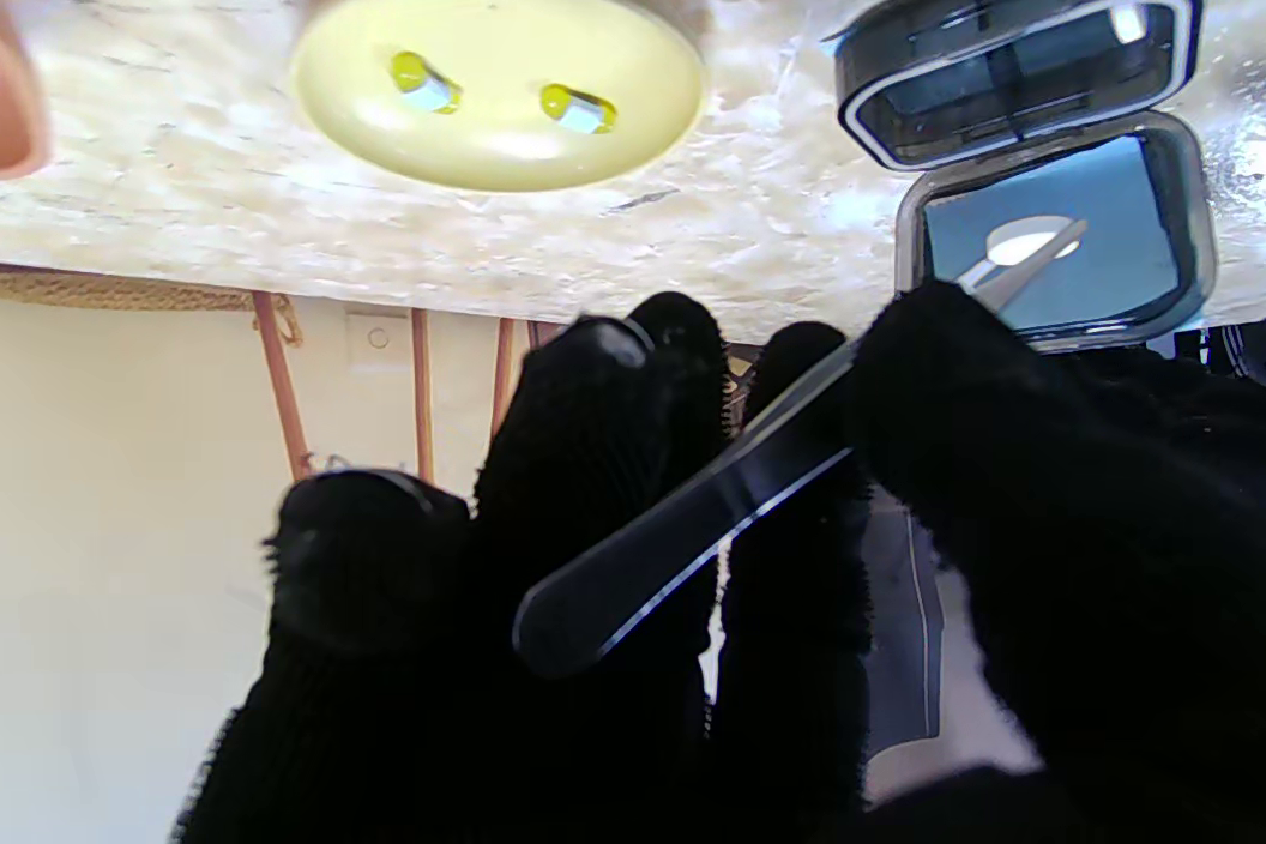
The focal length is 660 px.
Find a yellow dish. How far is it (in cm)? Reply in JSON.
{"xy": [487, 84], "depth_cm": 17.7}
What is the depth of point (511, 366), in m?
0.518
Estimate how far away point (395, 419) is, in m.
0.466
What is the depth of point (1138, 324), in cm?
16.5
